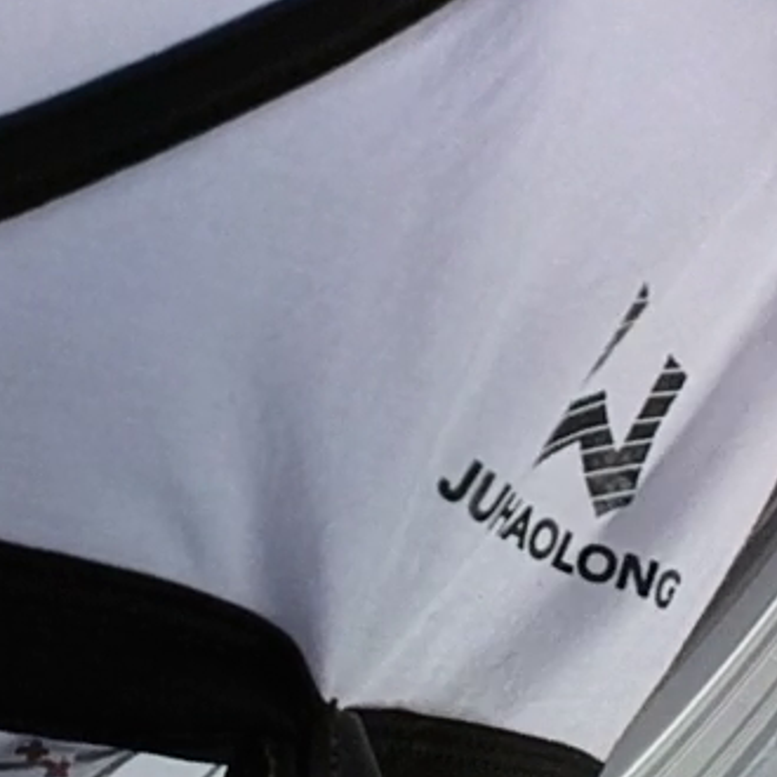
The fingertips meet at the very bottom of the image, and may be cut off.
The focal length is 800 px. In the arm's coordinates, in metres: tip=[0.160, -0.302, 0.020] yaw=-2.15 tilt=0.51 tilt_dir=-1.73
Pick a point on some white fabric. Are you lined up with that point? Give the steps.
White fabric: pixel (215, 373)
Going straight down, the gripper lands at: (272, 706)
Error right in the image ≈ -0.005 m
Error up in the image ≈ 0.048 m
Image right, in the arm's axes = (cos(yaw), sin(yaw)) = (cos(-2.15), sin(-2.15)) = (-0.547, -0.837)
Image up, in the arm's axes = (-sin(yaw), cos(yaw)) = (0.837, -0.547)
Move = error right * image right + error up * image up = -0.005 * (-0.547, -0.837) + 0.048 * (0.837, -0.547) = (0.043, -0.022) m
New position = tip + move = (0.160, -0.302) + (0.043, -0.022) = (0.203, -0.324) m
Distance to move = sqrt(0.043^2 + (-0.022)^2) = 0.048 m
Lined up (within 0.02 m)? 0.048 >= 0.02, so no
